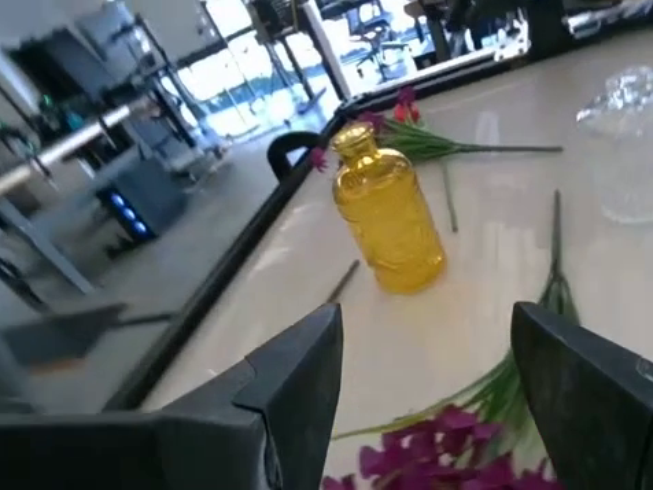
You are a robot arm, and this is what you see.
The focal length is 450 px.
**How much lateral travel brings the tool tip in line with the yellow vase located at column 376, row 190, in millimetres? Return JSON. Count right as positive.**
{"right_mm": -17}

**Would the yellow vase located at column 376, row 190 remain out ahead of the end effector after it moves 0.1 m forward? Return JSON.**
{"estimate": true}

